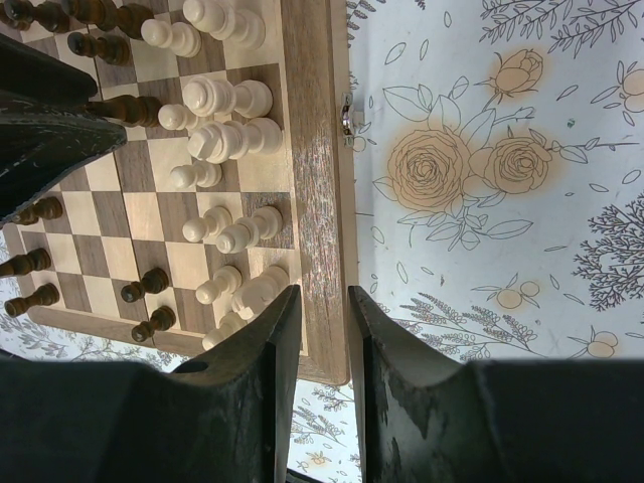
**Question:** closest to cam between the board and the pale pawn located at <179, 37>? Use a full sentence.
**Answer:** Of the board and the pale pawn located at <179, 37>, the one in front from the camera's view is the pale pawn.

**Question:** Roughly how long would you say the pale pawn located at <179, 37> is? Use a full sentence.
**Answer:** Measured end to end, the pale pawn located at <179, 37> is approximately 2.8 centimetres.

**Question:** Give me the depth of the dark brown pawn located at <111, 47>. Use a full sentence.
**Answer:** The estimated depth of the dark brown pawn located at <111, 47> from the camera is 20.6 centimetres.

